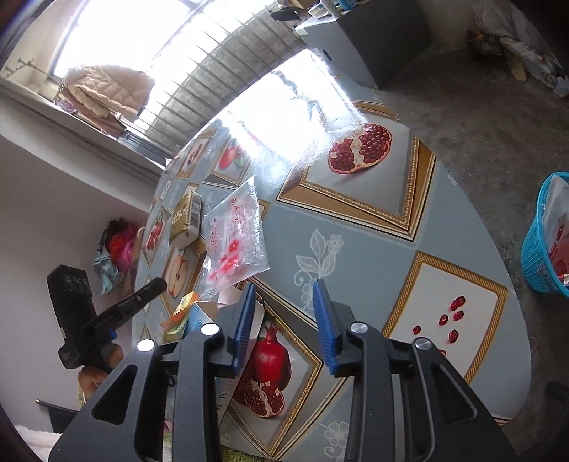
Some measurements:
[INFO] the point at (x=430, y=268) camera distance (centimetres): 11
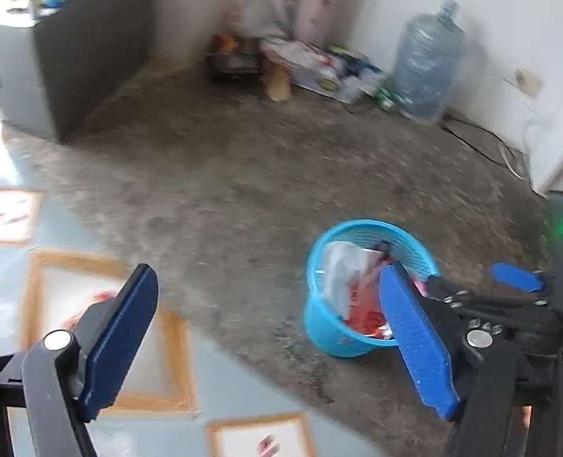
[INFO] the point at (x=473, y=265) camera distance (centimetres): 93
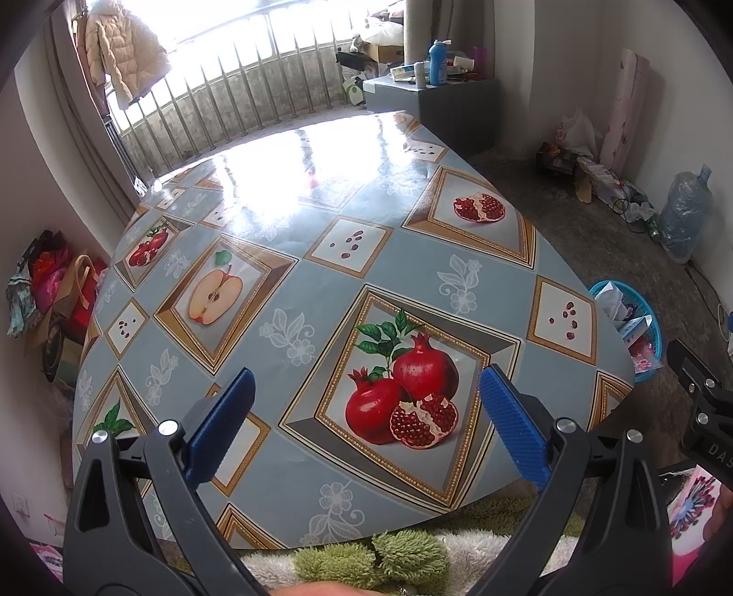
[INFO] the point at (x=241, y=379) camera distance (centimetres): 9
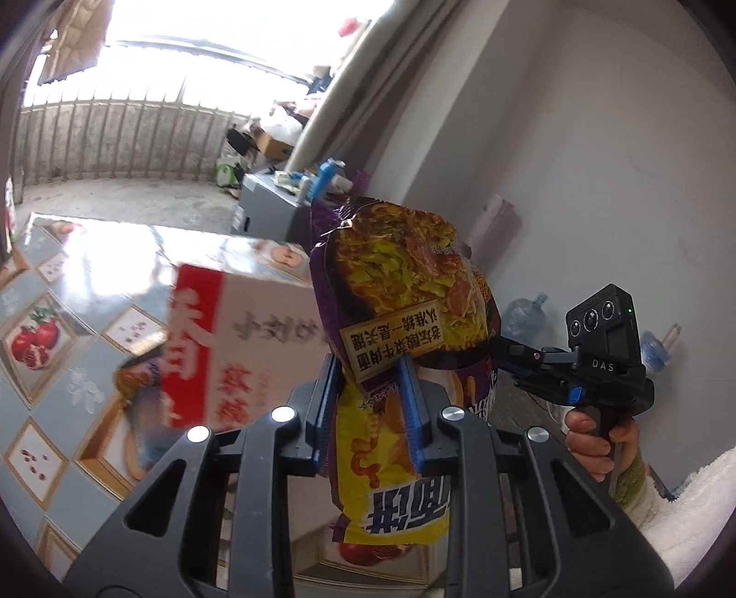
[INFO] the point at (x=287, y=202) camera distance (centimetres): 103
